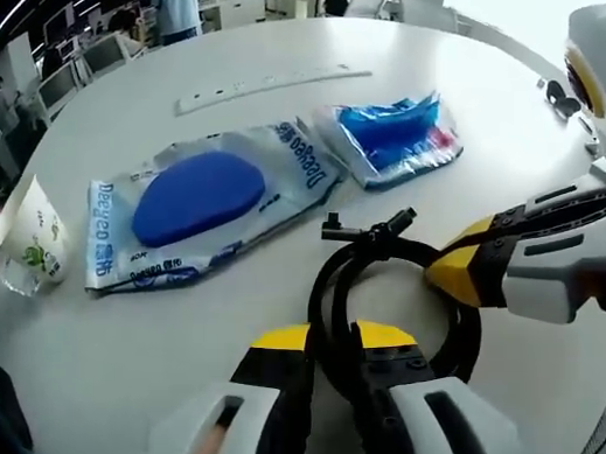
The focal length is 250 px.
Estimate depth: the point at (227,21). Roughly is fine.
I'd say 194 centimeters.
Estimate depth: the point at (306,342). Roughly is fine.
I'd say 9 centimeters.
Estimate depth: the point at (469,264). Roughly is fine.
I'd say 9 centimeters.
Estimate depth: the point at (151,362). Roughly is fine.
I'd say 12 centimeters.
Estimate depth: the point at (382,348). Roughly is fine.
I'd say 8 centimeters.
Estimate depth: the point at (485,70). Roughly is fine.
I'd say 45 centimeters.
